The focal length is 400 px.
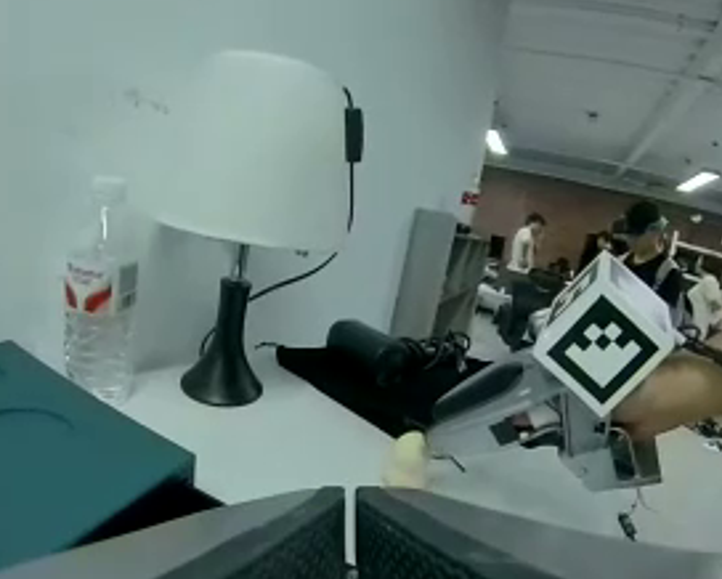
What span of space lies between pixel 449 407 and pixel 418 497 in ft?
0.846

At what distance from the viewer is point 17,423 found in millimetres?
206

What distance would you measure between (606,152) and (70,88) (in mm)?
5121

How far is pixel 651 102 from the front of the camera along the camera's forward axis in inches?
113.52

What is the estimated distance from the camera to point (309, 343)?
2.641 feet

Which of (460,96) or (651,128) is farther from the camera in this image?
(651,128)

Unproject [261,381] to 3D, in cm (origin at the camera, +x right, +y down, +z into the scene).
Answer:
(-12.7, 11.8, 49.7)

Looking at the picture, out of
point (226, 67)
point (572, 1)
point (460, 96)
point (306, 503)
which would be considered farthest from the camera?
point (572, 1)

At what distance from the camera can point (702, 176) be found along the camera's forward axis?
12.102 ft

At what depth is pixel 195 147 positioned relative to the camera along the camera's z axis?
319 millimetres

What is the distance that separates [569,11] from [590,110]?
160.4 centimetres

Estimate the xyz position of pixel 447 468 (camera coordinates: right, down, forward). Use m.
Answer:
(0.092, 0.188, 0.397)

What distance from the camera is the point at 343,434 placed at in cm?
42.4

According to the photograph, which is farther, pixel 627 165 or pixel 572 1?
pixel 627 165

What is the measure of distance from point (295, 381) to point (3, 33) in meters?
0.489

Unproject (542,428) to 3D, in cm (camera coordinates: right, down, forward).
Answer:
(13.2, 10.0, 26.9)

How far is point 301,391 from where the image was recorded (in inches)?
19.51

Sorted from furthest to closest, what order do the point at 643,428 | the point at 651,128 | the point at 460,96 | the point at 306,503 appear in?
the point at 651,128
the point at 460,96
the point at 643,428
the point at 306,503

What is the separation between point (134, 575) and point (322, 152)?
1.156ft

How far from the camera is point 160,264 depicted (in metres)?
0.442

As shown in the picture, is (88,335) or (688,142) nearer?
(88,335)

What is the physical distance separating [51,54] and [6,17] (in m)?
0.051

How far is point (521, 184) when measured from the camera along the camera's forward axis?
440.2cm
